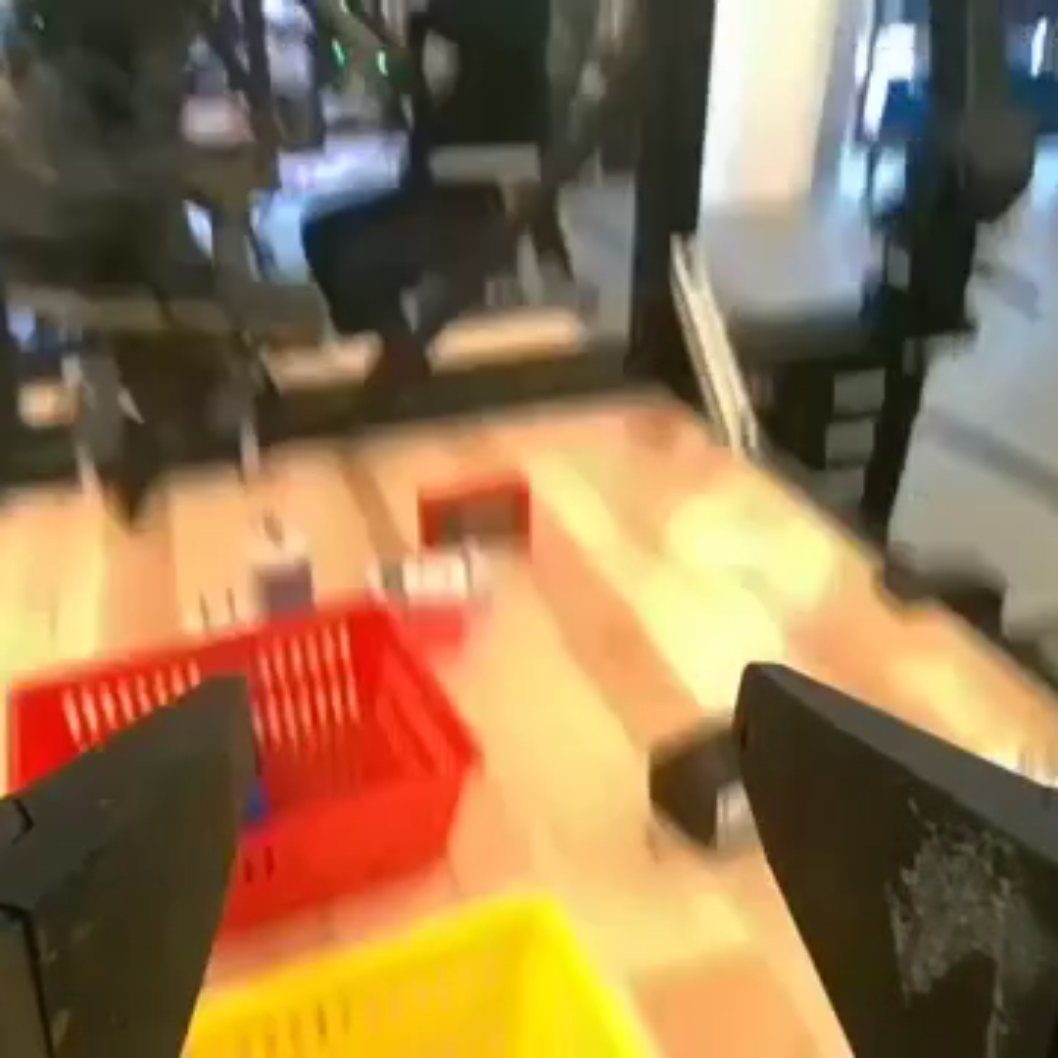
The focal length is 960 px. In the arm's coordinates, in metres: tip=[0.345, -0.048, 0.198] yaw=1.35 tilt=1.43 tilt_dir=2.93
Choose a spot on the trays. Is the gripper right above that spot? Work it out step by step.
Trays: at (486, 985)
Where the gripper would land: below the picture
Error right in the picture: about -0.003 m
Error up in the picture: about 0.093 m
Picture right, in the arm's axes = (cos(yaw), sin(yaw)) = (cos(1.35), sin(1.35)) = (0.219, 0.976)
Picture up, in the arm's axes = (-sin(yaw), cos(yaw)) = (-0.976, 0.219)
Move = error right * picture right + error up * picture up = -0.003 * (0.219, 0.976) + 0.093 * (-0.976, 0.219) = (-0.091, 0.017) m
Goal = tip + move = (0.345, -0.048) + (-0.091, 0.017) = (0.254, -0.031) m
Length of the move = sqrt((-0.091)^2 + 0.017^2) = 0.093 m
Lined up (within 0.02 m)? 0.093 >= 0.02, so no
